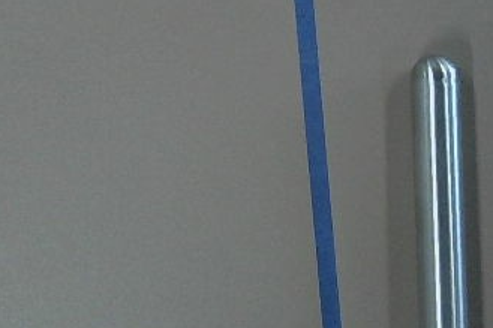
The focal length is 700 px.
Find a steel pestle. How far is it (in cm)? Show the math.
Location: (442, 232)
Opposite edges: (418, 249), (465, 248)
Size in the image = √((465 − 418)² + (249 − 248)²) = 47 px
True size ≈ 2.4 cm
Distance from the camera = focal length × true size / size in the image = 700 × 2.4 / 47 = 35.7 cm
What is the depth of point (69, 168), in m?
0.356
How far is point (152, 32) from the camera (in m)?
0.354
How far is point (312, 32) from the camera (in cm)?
35.8
